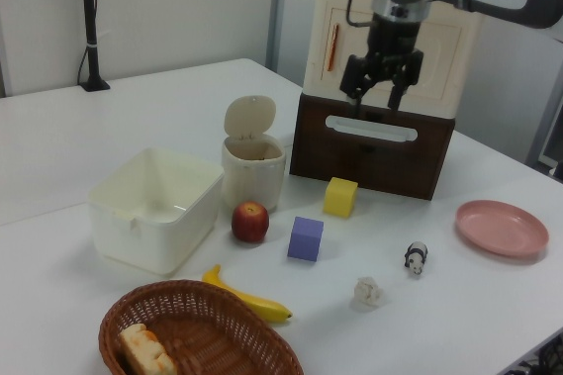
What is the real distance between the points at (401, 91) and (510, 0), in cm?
36.8
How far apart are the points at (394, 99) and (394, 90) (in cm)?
1.5
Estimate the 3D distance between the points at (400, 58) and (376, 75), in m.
0.05
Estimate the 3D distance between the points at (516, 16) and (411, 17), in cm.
24.7
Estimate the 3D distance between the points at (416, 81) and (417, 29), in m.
0.12
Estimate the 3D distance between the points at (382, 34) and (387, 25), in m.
0.01
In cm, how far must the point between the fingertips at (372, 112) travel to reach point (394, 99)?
4.7
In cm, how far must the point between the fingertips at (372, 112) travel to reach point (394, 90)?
5.4
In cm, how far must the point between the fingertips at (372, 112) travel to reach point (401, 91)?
5.9
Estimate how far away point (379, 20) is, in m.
0.92
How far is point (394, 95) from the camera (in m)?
1.03
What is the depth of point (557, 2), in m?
0.62
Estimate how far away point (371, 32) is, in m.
0.93
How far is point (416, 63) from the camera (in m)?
0.99
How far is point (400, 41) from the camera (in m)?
0.91
